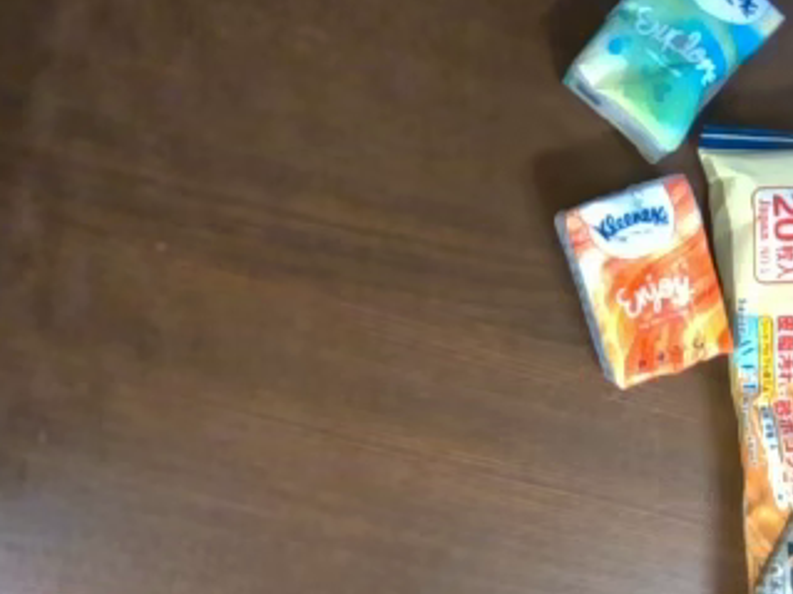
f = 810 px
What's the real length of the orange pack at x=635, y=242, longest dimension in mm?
75
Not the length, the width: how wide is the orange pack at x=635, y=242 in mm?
53
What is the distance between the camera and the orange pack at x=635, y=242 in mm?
311
